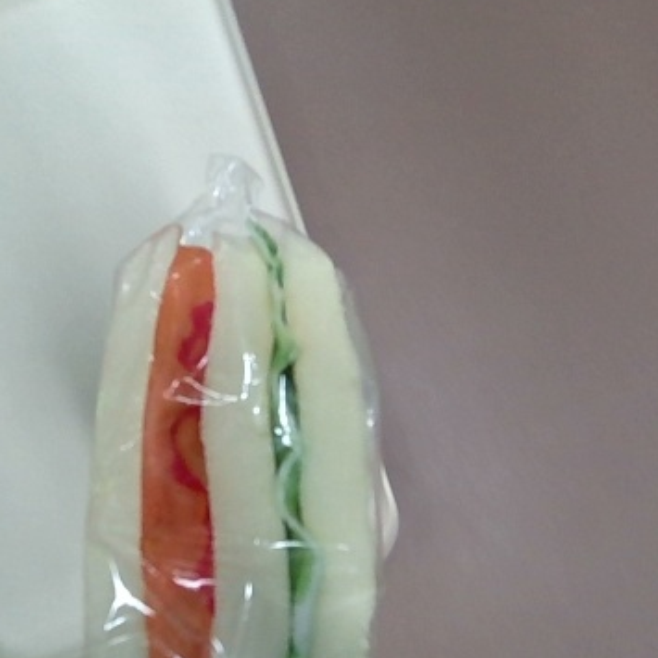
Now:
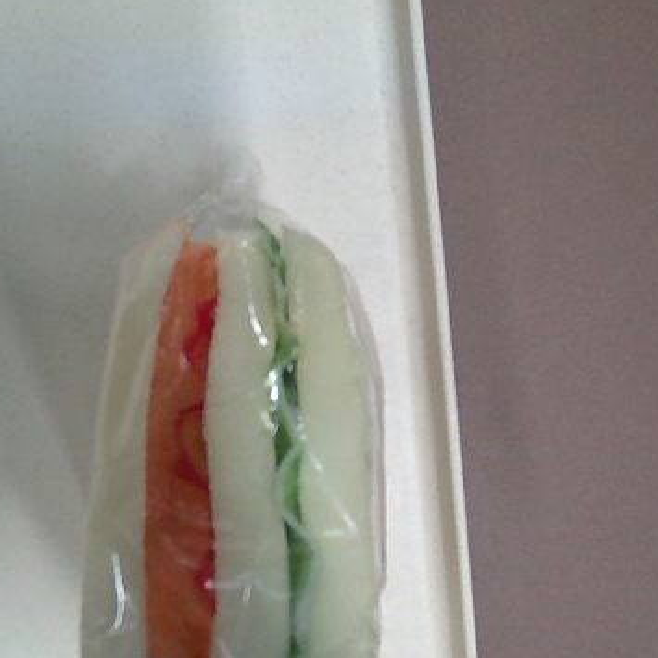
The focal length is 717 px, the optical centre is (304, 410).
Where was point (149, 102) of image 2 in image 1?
[155, 197]
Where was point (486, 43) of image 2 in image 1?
[310, 131]
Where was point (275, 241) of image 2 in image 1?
moved
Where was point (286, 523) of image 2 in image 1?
moved
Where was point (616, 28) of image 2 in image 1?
[375, 107]
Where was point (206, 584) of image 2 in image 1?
moved
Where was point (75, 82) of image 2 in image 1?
[120, 196]
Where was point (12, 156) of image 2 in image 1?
[98, 235]
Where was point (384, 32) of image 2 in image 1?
[258, 138]
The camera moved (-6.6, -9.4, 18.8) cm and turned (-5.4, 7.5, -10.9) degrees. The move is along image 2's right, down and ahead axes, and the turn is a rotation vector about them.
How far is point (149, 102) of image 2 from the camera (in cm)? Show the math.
Match in image 1: (155, 197)
Lens distortion: small
Without the rotation = (155, 197) rotated by (5.4, -7.5, 10.9) degrees = (100, 77)
Parallax in x = 100 − 149 = -49 px
Pixels from centre = 100 − 304 = -204 px
Depth = (focal length × move right − pixels from centre × move ahead) / parallax = (717 × (-6.6) − (-204) × 18.8) / (-49) = (-4732.2 − (-3835.2)) / (-49) = -897 / (-49) = 18.3 cm
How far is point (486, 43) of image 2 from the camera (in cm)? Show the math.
Match in image 1: (310, 131)
Lens distortion: small
Without the rotation = (310, 131) rotated by (5.4, -7.5, 10.9) degrees = (276, 47)
Parallax in x = 276 − 486 = -210 px
Pixels from centre = 276 − 304 = -28 px
Depth = (focal length × move right − pixels from centre × move ahead) / parallax = (717 × (-6.6) − (-28) × 18.8) / (-210) = (-4732.2 − (-526.4)) / (-210) = -4205.8 / (-210) = 20.0 cm
